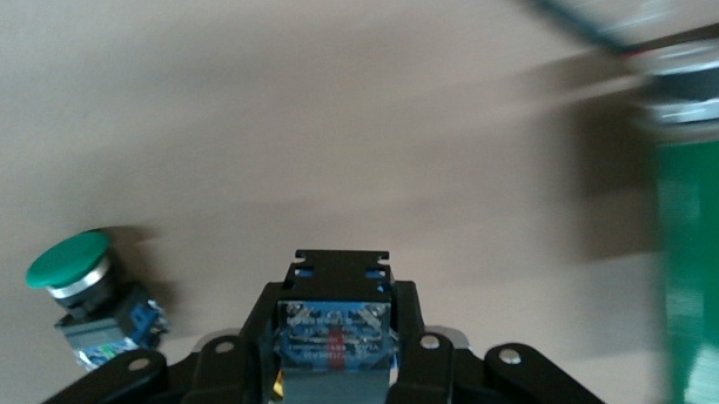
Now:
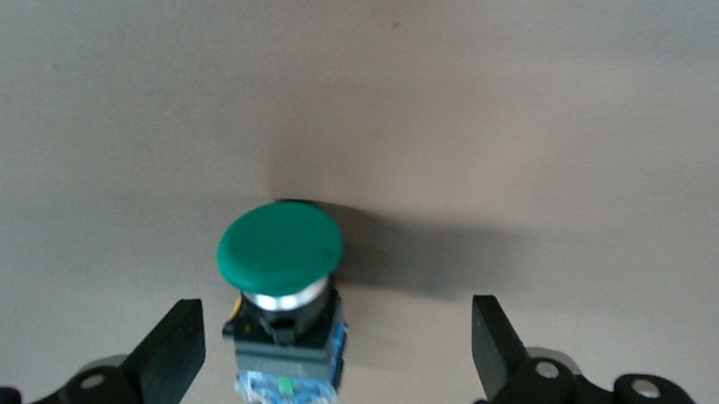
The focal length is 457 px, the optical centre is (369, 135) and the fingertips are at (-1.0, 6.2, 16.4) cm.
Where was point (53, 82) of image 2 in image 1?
out of view
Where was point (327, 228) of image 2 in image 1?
[93, 240]
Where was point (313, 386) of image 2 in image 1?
[120, 346]
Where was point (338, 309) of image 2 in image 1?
[133, 293]
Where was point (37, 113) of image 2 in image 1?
out of view
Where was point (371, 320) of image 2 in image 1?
[182, 300]
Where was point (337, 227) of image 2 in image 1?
[103, 239]
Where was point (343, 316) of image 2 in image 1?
[147, 299]
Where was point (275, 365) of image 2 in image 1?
[90, 338]
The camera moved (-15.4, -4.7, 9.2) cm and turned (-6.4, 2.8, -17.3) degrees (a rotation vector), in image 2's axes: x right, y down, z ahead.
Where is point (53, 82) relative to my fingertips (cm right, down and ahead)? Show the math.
In image 1: out of view, so can't triangulate
Depth ≈ 14.5 cm
Right of the camera = (x − centre x) × depth ÷ focal length = (53 − 369) × 14.5 ÷ 457 = -10.0 cm
Down from the camera = (y − centre y) × depth ÷ focal length = (82 − 135) × 14.5 ÷ 457 = -1.7 cm
From the fingertips = (right, down, depth) − fingertips = (-10.0, -1.7, 14.5) − (-1.0, 6.2, 16.4) = (-9.0, -7.9, -1.9) cm
Between the fingers? no
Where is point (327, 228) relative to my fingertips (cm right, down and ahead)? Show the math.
In image 1: (93, 240)
Lens distortion: small
With the camera's turn undone = (93, 240) rotated by (6.4, -2.8, 17.3) degrees = (53, 99)
Shift in x = 53 − 327 = -274 px
Pixels from centre = 53 − 369 = -316 px
Depth = (focal length × move right − pixels from centre × move ahead) ÷ shift = (457 × (-15.4) − (-316) × 9.2) ÷ (-274) = (-7037.8 − (-2907.2)) ÷ (-274) = -4130.6 ÷ (-274) = 15.1 cm
Right of the camera = (x − centre x) × depth ÷ focal length = (327 − 369) × 15.1 ÷ 457 = -1.4 cm
Down from the camera = (y − centre y) × depth ÷ focal length = (228 − 135) × 15.1 ÷ 457 = 3.1 cm
From the fingertips = (right, down, depth) − fingertips = (-1.4, 3.1, 15.1) − (-1.0, 6.2, 16.4) = (-0.4, -3.1, -1.3) cm
Between the fingers? no
